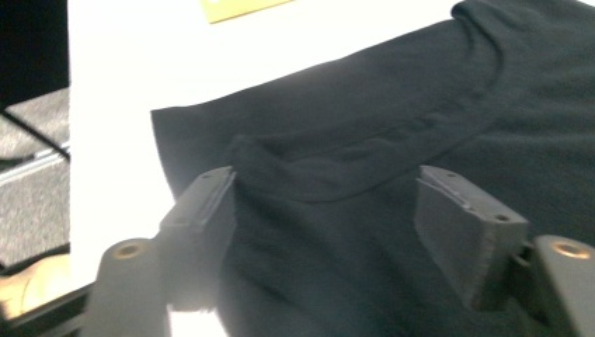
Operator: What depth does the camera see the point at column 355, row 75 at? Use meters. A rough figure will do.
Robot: 0.21 m
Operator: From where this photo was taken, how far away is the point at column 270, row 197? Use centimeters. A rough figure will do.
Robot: 14 cm
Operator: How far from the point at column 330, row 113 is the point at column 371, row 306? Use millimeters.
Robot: 120 mm
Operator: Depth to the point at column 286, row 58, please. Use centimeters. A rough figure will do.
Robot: 23 cm
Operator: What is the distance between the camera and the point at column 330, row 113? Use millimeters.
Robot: 189 mm
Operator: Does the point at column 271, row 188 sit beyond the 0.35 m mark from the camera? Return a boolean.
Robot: false
